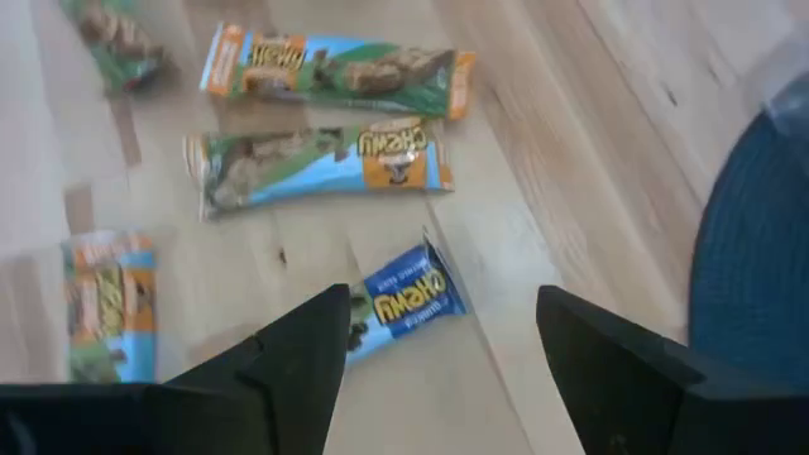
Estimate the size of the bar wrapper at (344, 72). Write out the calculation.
True size: about 13.8 cm
Opposite edges: (208, 57), (468, 87)
Apparent size = sqrt((468 - 208)^2 + (87 - 57)^2) = 262 px
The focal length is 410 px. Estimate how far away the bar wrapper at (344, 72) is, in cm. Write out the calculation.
Depth = focal length * true size / apparent size = 410 * 13.8 / 262 = 21.6 cm
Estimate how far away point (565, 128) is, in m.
0.212
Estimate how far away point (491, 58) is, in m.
0.224
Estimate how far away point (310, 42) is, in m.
0.212
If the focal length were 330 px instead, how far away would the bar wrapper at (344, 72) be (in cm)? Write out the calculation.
Depth = focal length * true size / apparent size = 330 * 13.8 / 262 = 17.4 cm
